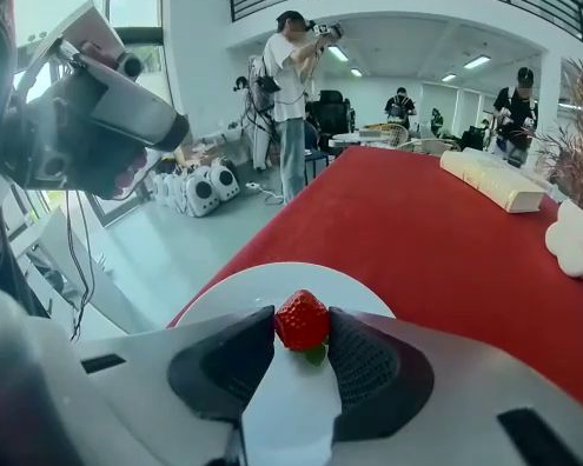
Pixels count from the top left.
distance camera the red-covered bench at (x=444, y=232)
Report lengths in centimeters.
17.6 centimeters
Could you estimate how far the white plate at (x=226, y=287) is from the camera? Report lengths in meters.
0.139 meters
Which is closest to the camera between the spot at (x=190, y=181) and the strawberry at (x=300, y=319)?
the strawberry at (x=300, y=319)
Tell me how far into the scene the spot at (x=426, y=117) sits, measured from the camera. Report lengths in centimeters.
365.8 centimeters
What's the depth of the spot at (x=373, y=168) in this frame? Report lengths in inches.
14.2 inches
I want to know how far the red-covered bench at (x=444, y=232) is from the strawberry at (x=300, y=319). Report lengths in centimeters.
20.5 centimeters
